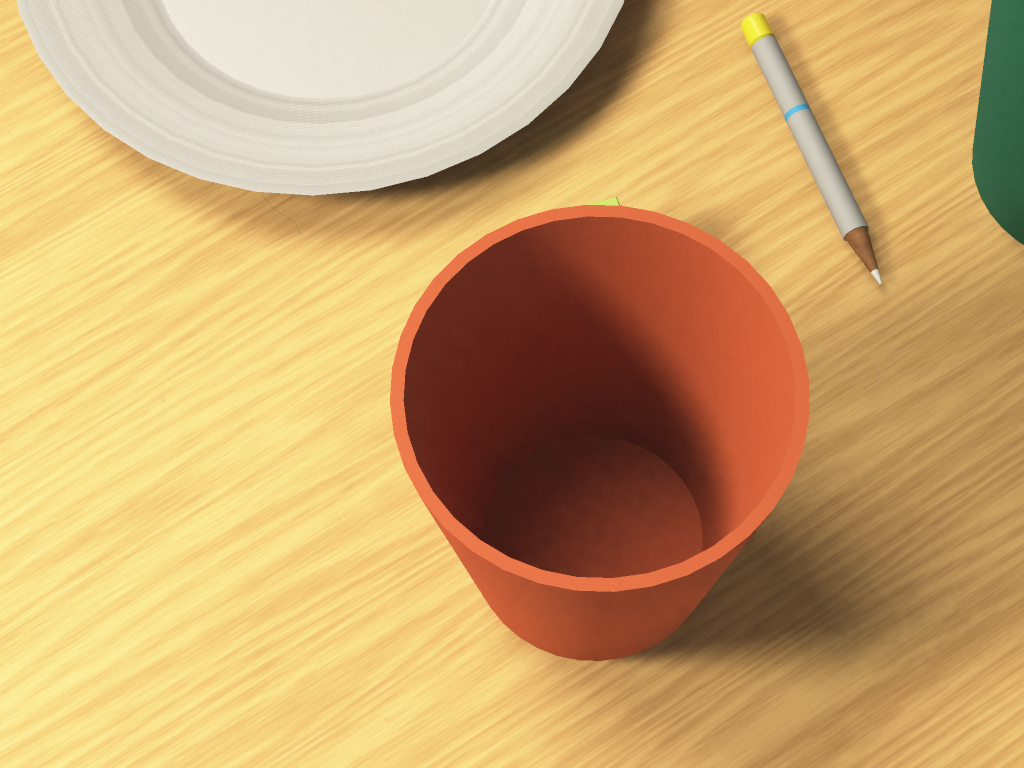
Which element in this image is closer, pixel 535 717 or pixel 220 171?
pixel 535 717

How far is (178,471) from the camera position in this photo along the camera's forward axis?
55.3cm

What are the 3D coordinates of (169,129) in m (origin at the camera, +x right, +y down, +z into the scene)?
(-0.096, -0.071, 0.576)

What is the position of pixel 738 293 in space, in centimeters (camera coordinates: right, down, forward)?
(5.1, -2.0, 46.3)

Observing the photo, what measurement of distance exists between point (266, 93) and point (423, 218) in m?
0.060

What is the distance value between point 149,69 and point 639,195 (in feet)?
0.476

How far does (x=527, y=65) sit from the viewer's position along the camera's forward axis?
0.584 metres

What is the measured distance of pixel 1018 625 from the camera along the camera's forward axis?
1.743 ft

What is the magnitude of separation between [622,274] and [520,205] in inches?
4.15

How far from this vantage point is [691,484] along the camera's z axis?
21.25 inches

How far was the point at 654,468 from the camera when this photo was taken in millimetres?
546

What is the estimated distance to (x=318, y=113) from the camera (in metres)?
0.587

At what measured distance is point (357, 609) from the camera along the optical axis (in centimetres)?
53.7

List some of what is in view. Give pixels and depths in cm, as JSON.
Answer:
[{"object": "cup", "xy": [598, 420], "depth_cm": 54.3}]

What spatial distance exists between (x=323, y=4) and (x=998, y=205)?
0.667ft

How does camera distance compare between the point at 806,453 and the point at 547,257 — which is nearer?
the point at 547,257

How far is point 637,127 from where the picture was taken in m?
0.591
